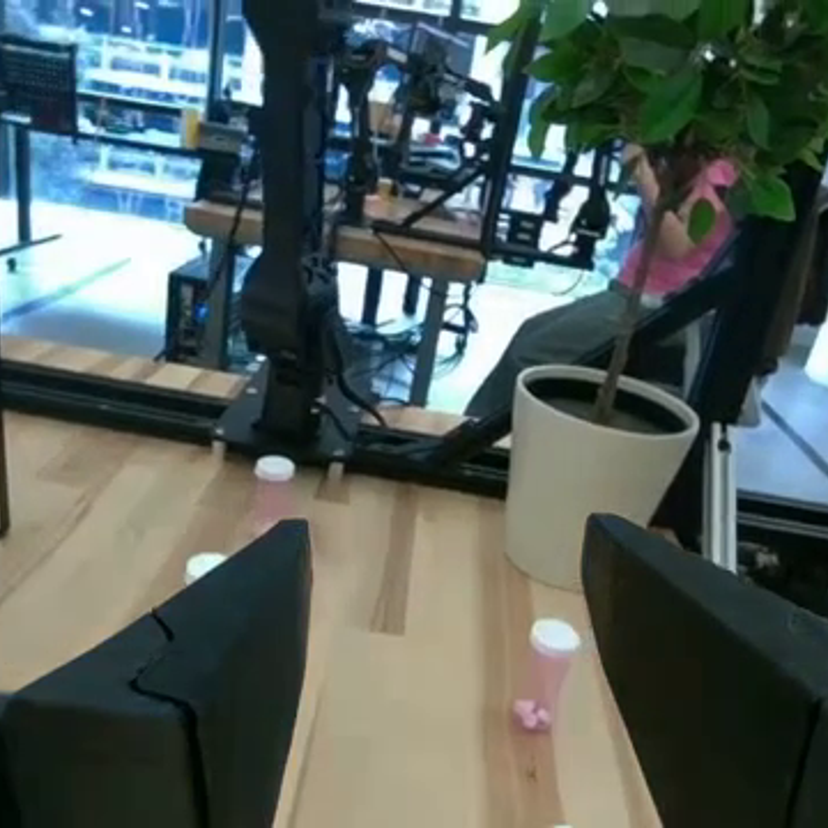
The white cap located at column 274, row 468 sits forty-four centimetres from the gripper's fingertips.
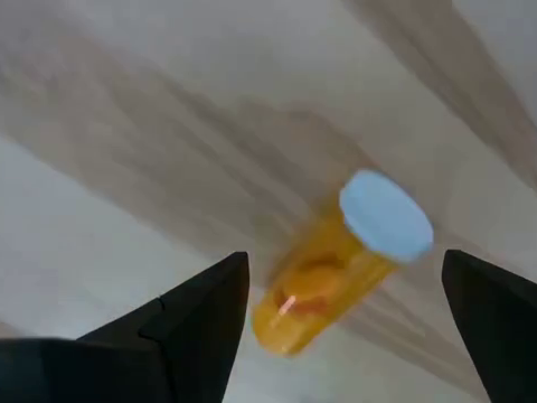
The white cap located at column 387, row 222 sits two centimetres from the gripper's fingertips.
